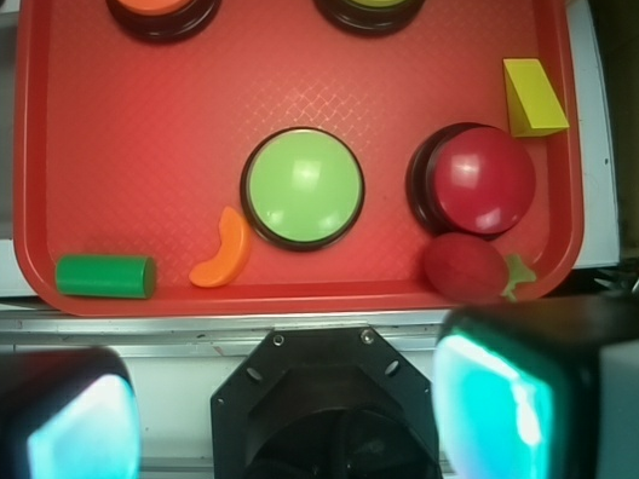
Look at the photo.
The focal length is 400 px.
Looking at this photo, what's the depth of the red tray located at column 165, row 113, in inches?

Approximately 11.1in.

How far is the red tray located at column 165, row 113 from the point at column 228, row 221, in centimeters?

Just about 9.4cm.

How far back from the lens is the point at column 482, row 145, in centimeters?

Maybe 26.4cm.

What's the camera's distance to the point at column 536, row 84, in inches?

Maybe 11.4in.

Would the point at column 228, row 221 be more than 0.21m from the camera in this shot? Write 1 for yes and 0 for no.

1

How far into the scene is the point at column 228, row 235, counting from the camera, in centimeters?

Roughly 27.9cm from the viewpoint.

